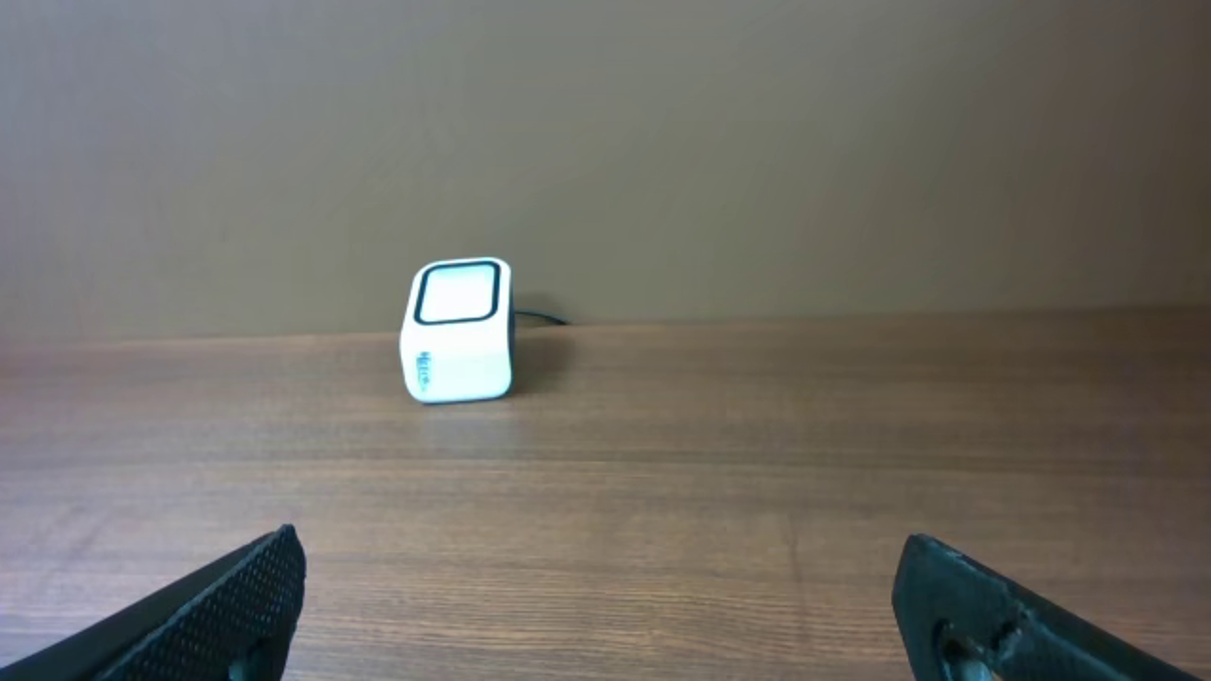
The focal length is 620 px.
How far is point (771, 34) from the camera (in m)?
0.512
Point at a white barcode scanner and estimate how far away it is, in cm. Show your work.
Pixel: (456, 333)
Opposite edges: (401, 333), (512, 327)
Size in the image = √((512 - 401)² + (333 - 327)²) = 111 px
Real size ≈ 9.3 cm
Depth = focal length × real size / size in the image = 620 × 9.3 / 111 = 51.9 cm
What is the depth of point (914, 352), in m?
0.538
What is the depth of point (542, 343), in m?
0.611
